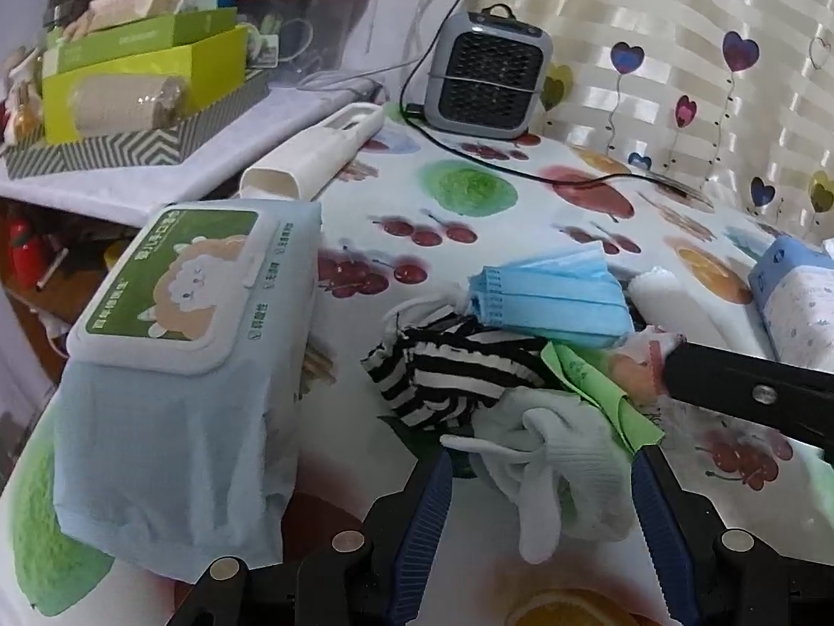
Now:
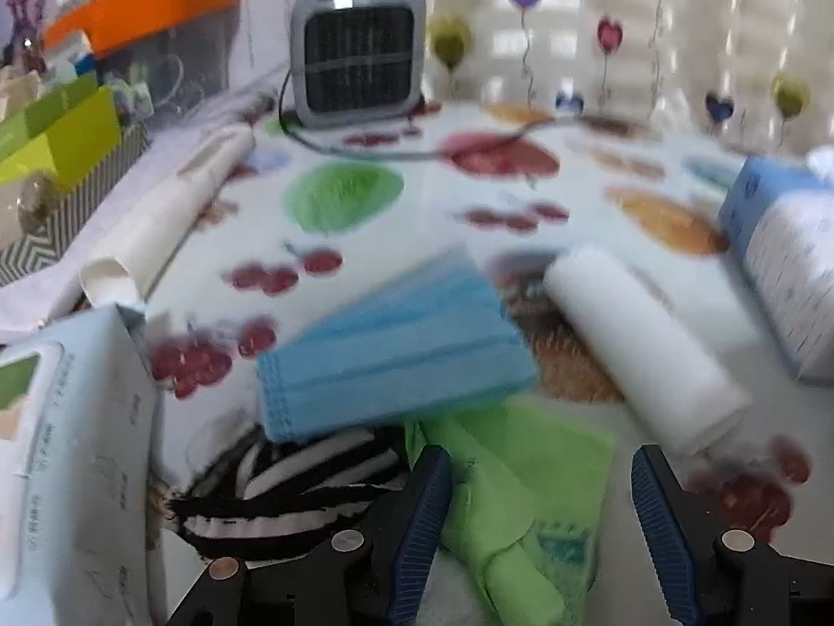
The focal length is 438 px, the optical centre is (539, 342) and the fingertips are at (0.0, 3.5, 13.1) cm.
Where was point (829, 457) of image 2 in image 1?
[806, 449]
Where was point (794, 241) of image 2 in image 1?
[803, 297]
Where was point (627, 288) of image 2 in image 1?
[691, 304]
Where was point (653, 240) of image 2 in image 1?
[700, 281]
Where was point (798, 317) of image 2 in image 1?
[796, 349]
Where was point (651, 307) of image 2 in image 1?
[706, 321]
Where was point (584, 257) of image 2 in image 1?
[661, 275]
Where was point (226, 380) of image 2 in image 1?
[382, 294]
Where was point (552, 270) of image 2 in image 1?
[638, 280]
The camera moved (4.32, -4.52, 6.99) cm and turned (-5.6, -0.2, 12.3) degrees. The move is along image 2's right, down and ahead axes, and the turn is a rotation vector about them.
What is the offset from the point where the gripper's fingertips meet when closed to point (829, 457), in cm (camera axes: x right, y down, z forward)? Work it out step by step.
Match in image 1: (806, 449)
Lens distortion: too large to triangulate
Estimated depth ~ 16.5 cm
Right of the camera ~ 13.4 cm
Down from the camera ~ 5.3 cm
Offset = (right, down, depth) - fingertips = (13.4, 5.3, 16.5) - (0.0, 3.5, 13.1) = (13.4, 1.8, 3.4) cm
Between the fingers? no
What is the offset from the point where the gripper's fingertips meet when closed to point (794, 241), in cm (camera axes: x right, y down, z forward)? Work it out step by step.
Match in image 1: (803, 297)
Lens distortion: too large to triangulate
Estimated depth ~ 19.2 cm
Right of the camera ~ 13.0 cm
Down from the camera ~ -5.2 cm
Offset = (right, down, depth) - fingertips = (13.0, -5.2, 19.2) - (0.0, 3.5, 13.1) = (13.0, -8.7, 6.1) cm
Between the fingers? no
